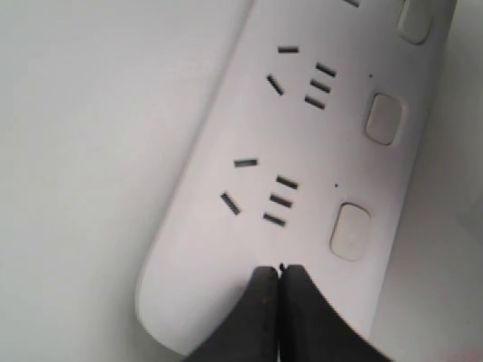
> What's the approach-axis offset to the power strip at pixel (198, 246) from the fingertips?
Roughly 0.018 metres.
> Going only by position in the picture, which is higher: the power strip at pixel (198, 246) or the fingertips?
The power strip at pixel (198, 246).
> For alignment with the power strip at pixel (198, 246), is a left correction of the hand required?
Yes.
